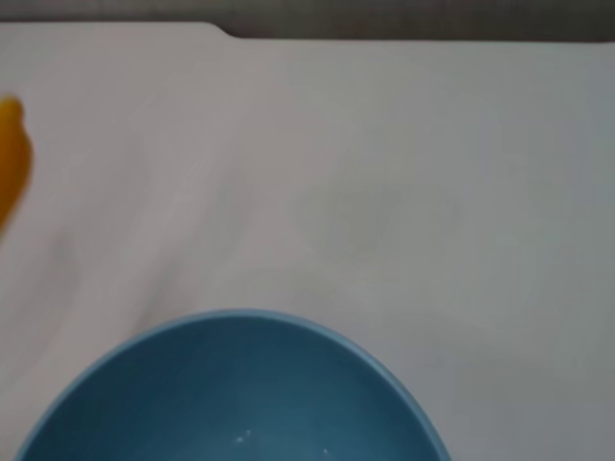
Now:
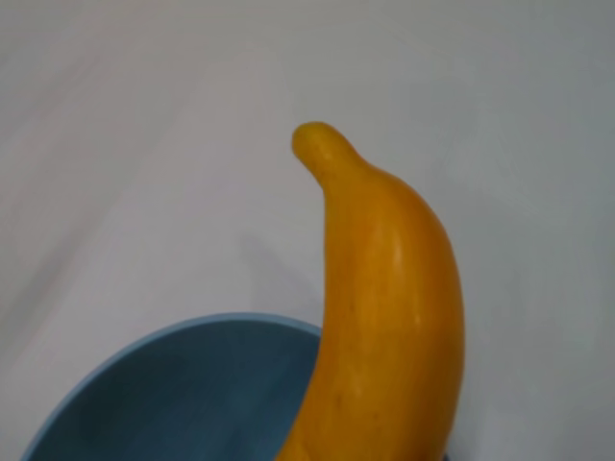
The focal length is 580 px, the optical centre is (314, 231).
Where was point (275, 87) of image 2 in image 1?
[228, 175]
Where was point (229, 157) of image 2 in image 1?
[190, 237]
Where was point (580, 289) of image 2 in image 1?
[488, 313]
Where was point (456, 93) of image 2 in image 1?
[378, 164]
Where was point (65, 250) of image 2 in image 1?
[49, 332]
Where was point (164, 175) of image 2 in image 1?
[135, 258]
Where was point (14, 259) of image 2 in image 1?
[5, 346]
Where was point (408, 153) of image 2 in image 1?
[341, 216]
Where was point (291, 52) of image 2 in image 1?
[241, 145]
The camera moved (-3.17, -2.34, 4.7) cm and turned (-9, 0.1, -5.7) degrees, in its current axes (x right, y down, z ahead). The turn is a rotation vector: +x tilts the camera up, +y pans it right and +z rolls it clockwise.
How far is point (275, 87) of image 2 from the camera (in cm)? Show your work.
Match in image 1: (228, 175)
Lens distortion: small
With the camera's turn undone = (228, 175) rotated by (9, -0.1, 5.7) degrees = (235, 72)
Shift in x = 235 - 275 = -40 px
Pixels from centre = 235 - 314 = -79 px
Depth = (focal length × move right - pixels from centre × move ahead) / shift = (580 × (-3.17) - (-79) × 4.7) / (-40) = (-1838.6 - (-371.3)) / (-40) = -1467.3 / (-40) = 36.7 cm
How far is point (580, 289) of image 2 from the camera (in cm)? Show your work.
Match in image 1: (488, 313)
Lens distortion: small
With the camera's turn undone = (488, 313) rotated by (9, -0.1, 5.7) degrees = (480, 238)
Shift in x = 480 - 580 = -100 px
Pixels from centre = 480 - 314 = 166 px
Depth = (focal length × move right - pixels from centre × move ahead) / shift = (580 × (-3.17) - 166 × 4.7) / (-100) = (-1838.6 - 780.2) / (-100) = -2618.8 / (-100) = 26.2 cm
